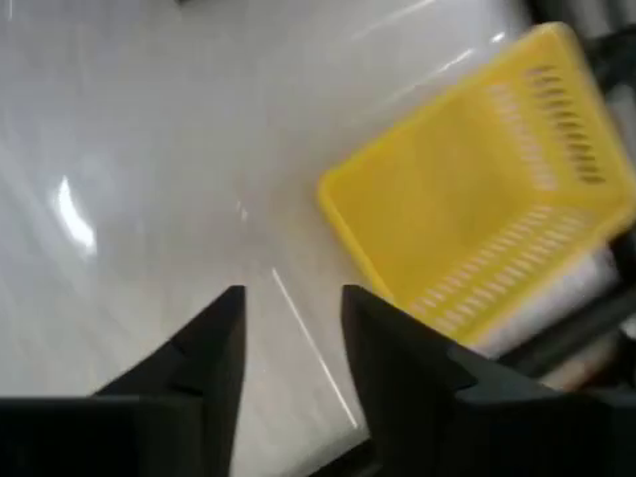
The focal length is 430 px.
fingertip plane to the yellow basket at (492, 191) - 0.182 metres
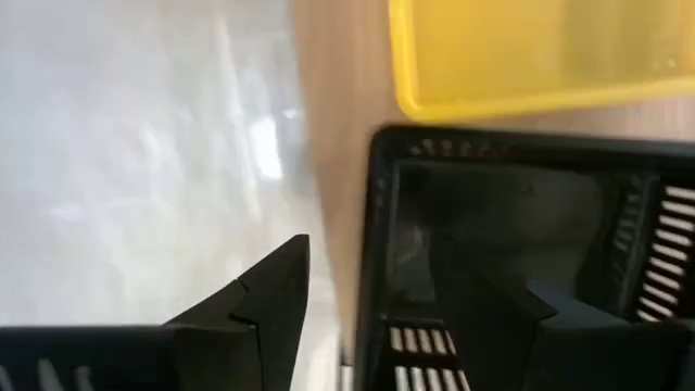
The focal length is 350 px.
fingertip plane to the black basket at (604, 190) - 0.095 metres
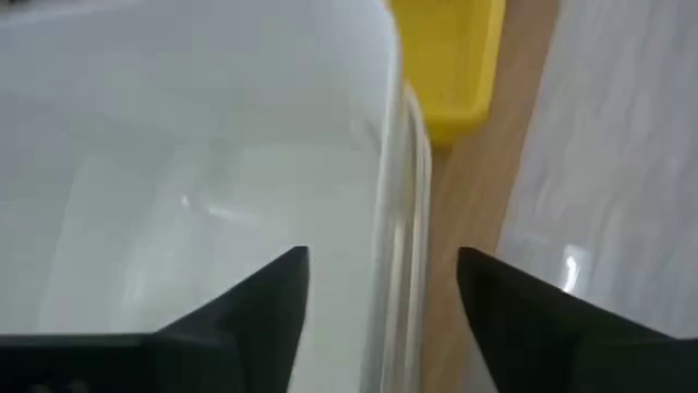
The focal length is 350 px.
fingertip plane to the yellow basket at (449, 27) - 0.153 metres
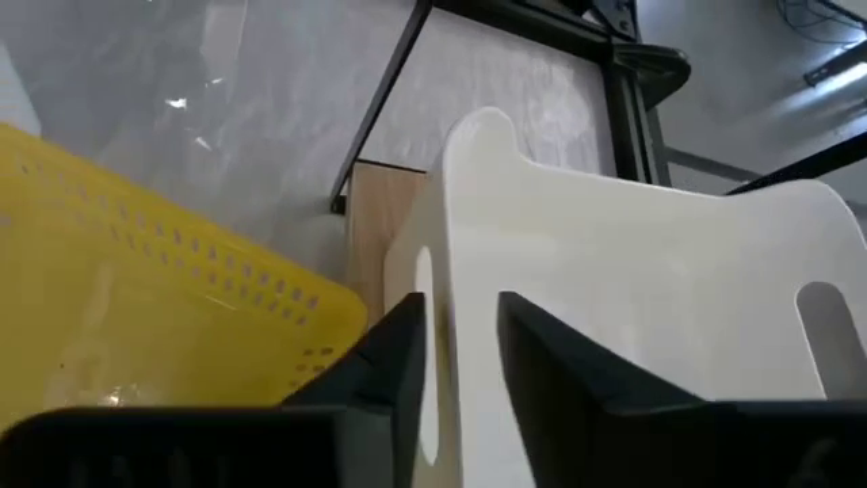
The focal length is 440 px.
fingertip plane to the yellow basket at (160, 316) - 0.074 metres
